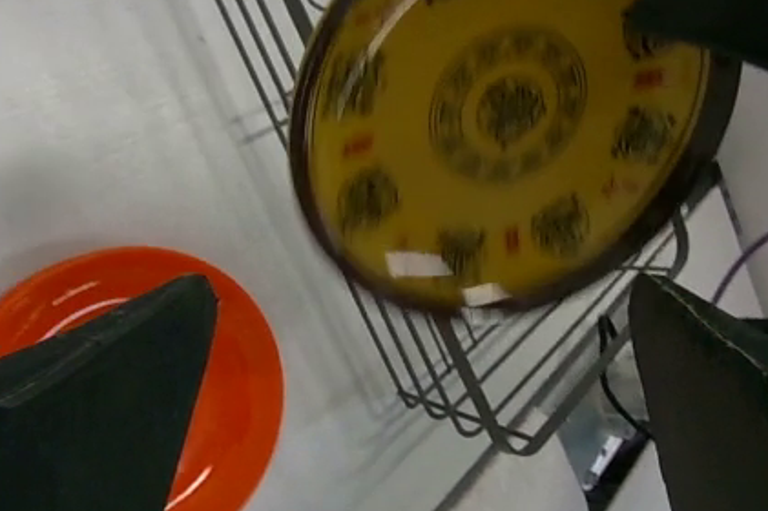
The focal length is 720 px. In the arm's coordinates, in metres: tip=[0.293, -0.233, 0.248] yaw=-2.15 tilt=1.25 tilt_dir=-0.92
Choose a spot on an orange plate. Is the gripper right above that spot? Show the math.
Orange plate: pixel (230, 440)
Going straight down, the gripper lands at: (56, 337)
Error right in the picture ≈ 0.087 m
Error up in the picture ≈ -0.051 m
Picture right, in the arm's axes = (cos(yaw), sin(yaw)) = (cos(-2.15), sin(-2.15)) = (-0.547, -0.837)
Picture up, in the arm's axes = (-sin(yaw), cos(yaw)) = (0.837, -0.547)
Move = error right × picture right + error up × picture up = 0.087 × (-0.547, -0.837) + (-0.051) × (0.837, -0.547) = (-0.090, -0.045) m
Target = tip + move = (0.293, -0.233) + (-0.090, -0.045) = (0.203, -0.278) m
Distance to move = √((-0.090)² + (-0.045)²) = 0.101 m
Lined up (within 0.02 m)? 0.101 ≥ 0.02, so no
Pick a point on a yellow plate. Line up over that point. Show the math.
Yellow plate: pixel (495, 143)
Going straight down, the gripper lands at: (56, 337)
Error right in the picture ≈ 0.076 m
Error up in the picture ≈ 0.059 m
Picture right, in the arm's axes = (cos(yaw), sin(yaw)) = (cos(-2.15), sin(-2.15)) = (-0.547, -0.837)
Picture up, in the arm's axes = (-sin(yaw), cos(yaw)) = (0.837, -0.547)
Move = error right × picture right + error up × picture up = 0.076 × (-0.547, -0.837) + 0.059 × (0.837, -0.547) = (0.008, -0.096) m
Target = tip + move = (0.293, -0.233) + (0.008, -0.096) = (0.301, -0.329) m
Distance to move = √(0.008² + (-0.096)²) = 0.096 m
Already lined up (within 0.02 m)? 0.096 ≥ 0.02, so no
